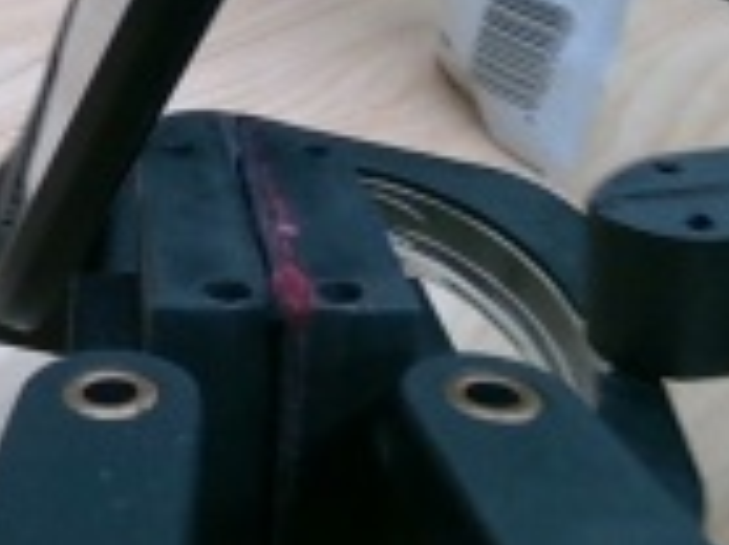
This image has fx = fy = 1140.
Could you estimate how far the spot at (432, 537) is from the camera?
0.070 m.
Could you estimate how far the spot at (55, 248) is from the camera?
0.090 m.
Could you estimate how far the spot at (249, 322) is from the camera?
0.081 m.
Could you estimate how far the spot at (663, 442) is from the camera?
0.139 m.
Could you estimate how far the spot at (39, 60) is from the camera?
0.314 m.
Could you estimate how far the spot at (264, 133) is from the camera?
0.115 m.
